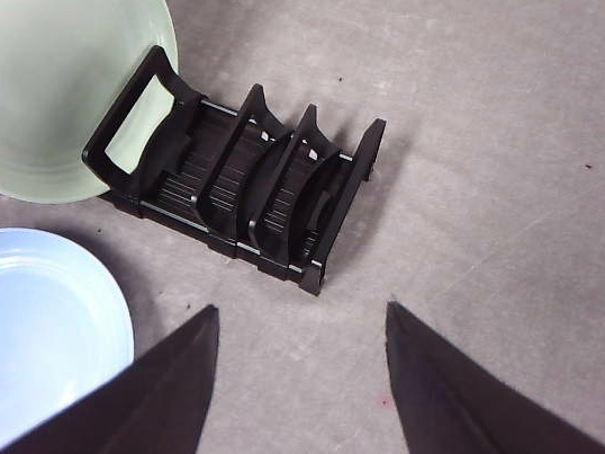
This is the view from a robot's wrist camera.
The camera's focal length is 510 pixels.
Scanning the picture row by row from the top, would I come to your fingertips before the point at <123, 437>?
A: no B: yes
B
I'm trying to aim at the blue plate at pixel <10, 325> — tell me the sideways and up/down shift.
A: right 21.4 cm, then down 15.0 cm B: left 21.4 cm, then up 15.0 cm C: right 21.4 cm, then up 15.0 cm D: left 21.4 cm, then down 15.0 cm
D
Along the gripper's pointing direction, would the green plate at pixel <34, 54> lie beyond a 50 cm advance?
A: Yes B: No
B
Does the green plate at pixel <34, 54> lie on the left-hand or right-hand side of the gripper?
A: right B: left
B
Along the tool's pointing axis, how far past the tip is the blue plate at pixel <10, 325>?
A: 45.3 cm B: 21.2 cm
B
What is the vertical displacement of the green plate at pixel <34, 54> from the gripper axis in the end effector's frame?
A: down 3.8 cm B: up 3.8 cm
B
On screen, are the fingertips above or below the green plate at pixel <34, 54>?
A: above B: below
B
